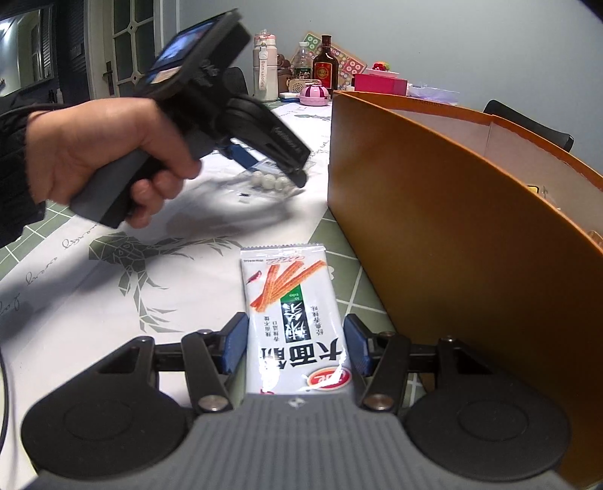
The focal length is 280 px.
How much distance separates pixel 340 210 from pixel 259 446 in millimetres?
219

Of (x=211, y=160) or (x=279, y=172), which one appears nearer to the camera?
(x=279, y=172)

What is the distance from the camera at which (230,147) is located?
27.8 centimetres

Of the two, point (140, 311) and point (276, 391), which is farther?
point (140, 311)

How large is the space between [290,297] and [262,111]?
0.430 feet

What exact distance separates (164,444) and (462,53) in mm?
1133

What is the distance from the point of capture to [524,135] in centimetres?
21.1

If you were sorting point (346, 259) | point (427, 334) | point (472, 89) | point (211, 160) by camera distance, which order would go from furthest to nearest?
1. point (472, 89)
2. point (211, 160)
3. point (346, 259)
4. point (427, 334)

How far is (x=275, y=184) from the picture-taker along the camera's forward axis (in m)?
0.290

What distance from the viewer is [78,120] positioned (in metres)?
0.116

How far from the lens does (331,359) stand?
129 millimetres

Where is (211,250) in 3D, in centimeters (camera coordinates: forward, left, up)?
(22.4, 7.0, 0.3)

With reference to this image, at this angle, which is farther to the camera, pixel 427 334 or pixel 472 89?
pixel 472 89

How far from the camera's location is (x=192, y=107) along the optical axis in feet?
0.555

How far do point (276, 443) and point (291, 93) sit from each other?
0.961 meters

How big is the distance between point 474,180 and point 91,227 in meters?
0.340

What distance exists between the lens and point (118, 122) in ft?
0.439

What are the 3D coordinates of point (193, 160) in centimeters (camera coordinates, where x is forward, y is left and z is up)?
(19.1, 7.8, 6.9)

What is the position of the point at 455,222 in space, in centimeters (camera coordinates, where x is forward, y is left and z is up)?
(10.3, -6.5, 1.3)

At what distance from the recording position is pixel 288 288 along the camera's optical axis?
6.13 inches

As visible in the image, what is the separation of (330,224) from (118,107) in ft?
0.651

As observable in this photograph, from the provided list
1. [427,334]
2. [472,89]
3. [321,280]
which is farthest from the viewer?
[472,89]

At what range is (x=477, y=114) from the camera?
246mm
